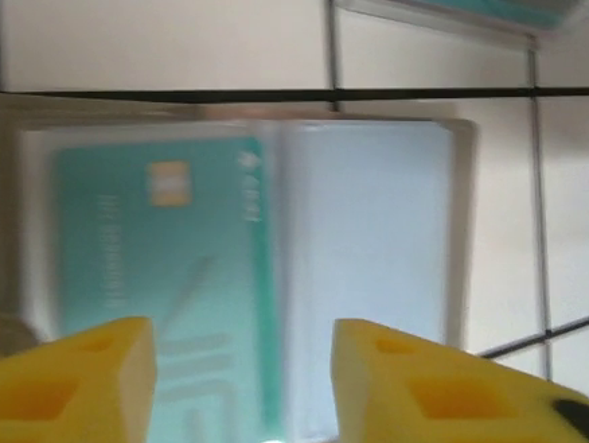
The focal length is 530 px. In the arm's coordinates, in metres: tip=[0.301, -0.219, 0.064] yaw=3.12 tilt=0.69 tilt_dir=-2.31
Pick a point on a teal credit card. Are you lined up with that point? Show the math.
Teal credit card: pixel (166, 253)
Spot straight below the gripper: (155, 290)
Gap right in the image ≈ 0.003 m
Gap up in the image ≈ 0.009 m
Image right, in the arm's axes = (cos(yaw), sin(yaw)) = (cos(3.12), sin(3.12)) = (-1.000, 0.022)
Image up, in the arm's axes = (-sin(yaw), cos(yaw)) = (-0.022, -1.000)
Move = gap right × image right + gap up × image up = 0.003 × (-1.000, 0.022) + 0.009 × (-0.022, -1.000) = (-0.003, -0.009) m
Goal = tip + move = (0.301, -0.219) + (-0.003, -0.009) = (0.298, -0.228) m
Length of the move = √((-0.003)² + (-0.009)²) = 0.009 m
Lined up (within 0.02 m)? 0.009 < 0.02, so yes
